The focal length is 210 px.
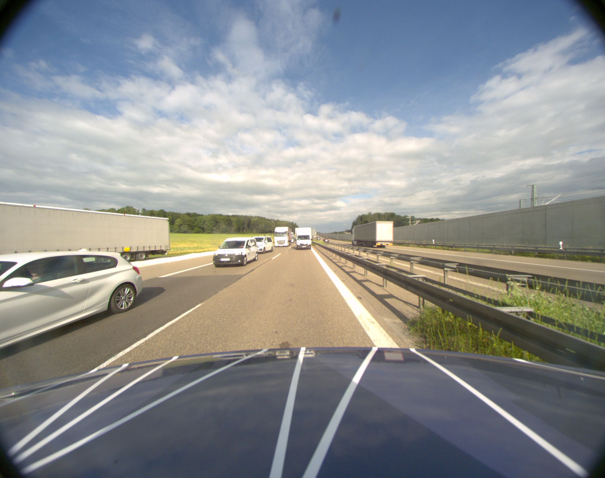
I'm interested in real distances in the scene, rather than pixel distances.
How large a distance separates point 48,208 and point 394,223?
32739mm

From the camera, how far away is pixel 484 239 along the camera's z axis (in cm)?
2940

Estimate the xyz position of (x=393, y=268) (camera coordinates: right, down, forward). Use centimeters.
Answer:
(430, 132, 1020)

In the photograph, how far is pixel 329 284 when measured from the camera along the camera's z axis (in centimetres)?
750

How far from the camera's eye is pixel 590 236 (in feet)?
60.6

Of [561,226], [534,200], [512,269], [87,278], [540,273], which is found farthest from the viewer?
[534,200]

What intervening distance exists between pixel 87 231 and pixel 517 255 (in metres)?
35.1

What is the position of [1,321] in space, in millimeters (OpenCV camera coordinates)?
(-4038, 1071, 2841)

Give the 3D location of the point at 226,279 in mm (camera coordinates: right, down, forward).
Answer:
(-3321, 1644, 9159)

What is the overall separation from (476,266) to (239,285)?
42.4 feet

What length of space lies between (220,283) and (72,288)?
4616mm

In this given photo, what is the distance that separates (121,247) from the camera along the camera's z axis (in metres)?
17.2

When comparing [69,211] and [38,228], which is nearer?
[38,228]

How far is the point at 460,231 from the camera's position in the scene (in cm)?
3392

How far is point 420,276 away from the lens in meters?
9.00

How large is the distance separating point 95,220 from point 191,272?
1059cm

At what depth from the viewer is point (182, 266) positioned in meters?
14.2

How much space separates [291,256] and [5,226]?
56.4ft

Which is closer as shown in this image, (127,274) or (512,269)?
(127,274)

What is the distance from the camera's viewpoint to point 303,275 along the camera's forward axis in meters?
9.67

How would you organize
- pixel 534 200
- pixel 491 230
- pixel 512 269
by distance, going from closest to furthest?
1. pixel 512 269
2. pixel 491 230
3. pixel 534 200

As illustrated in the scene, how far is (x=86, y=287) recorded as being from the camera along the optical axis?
397 centimetres

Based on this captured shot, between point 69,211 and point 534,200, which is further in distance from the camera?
point 534,200
